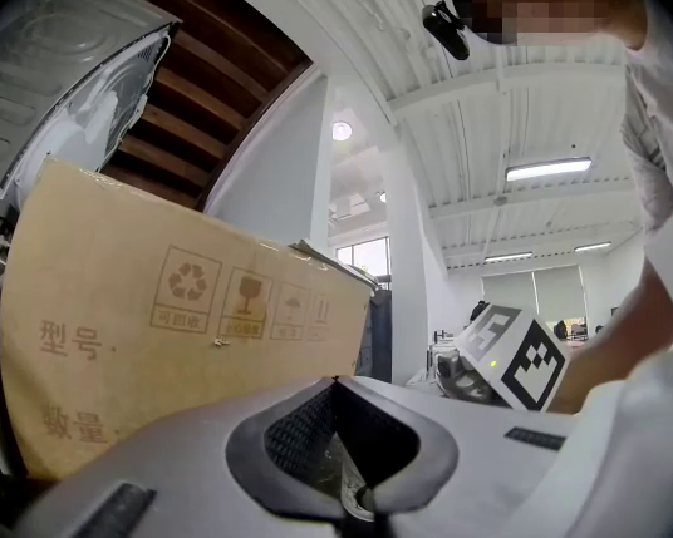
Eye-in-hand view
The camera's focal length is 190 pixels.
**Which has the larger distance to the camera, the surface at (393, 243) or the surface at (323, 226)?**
the surface at (393, 243)

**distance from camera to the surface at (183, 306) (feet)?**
approx. 0.4 feet

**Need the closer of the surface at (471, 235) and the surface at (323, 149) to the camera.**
the surface at (323, 149)

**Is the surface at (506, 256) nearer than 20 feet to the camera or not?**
yep

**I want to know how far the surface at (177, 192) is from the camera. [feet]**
approx. 4.6 feet

